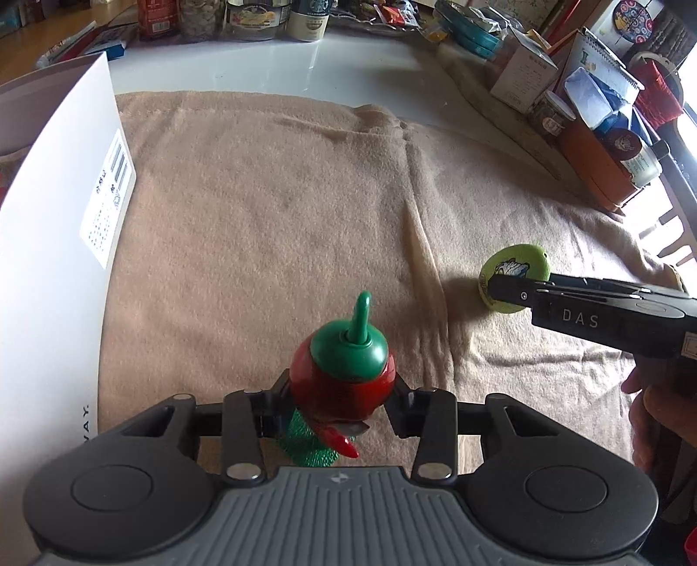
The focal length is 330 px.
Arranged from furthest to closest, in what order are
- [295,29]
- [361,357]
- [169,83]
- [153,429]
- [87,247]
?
[295,29]
[169,83]
[87,247]
[361,357]
[153,429]

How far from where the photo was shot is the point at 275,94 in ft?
0.91

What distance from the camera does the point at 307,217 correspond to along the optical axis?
0.23m

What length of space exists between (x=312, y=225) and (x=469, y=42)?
49.5 cm

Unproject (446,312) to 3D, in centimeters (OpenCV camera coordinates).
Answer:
(7.5, 0.7, 22.4)

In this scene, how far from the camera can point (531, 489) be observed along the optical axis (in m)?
0.05

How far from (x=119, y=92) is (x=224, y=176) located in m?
0.21

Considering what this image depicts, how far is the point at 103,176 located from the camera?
14.3 centimetres

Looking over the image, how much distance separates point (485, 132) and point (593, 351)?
0.30 m

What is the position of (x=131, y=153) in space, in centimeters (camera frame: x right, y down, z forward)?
(-17.8, -12.7, 21.1)

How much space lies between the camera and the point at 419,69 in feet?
1.26

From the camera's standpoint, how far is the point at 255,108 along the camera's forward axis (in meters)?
0.26

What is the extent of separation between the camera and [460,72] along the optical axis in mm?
374

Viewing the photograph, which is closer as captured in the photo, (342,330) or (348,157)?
(342,330)

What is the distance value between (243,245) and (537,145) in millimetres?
409

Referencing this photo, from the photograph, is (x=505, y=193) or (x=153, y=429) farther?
(x=505, y=193)

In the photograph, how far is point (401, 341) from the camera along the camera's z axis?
0.692 feet
